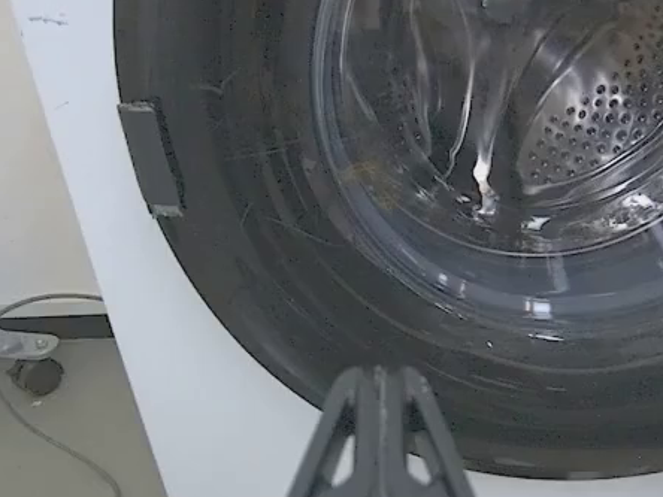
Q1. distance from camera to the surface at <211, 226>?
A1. about 43.0 centimeters

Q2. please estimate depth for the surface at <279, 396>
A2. about 51.2 centimeters

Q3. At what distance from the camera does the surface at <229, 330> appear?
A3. about 46.2 centimeters

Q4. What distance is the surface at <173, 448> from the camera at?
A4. about 54.8 centimeters

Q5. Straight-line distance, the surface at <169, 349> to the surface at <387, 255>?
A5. about 16.4 centimeters

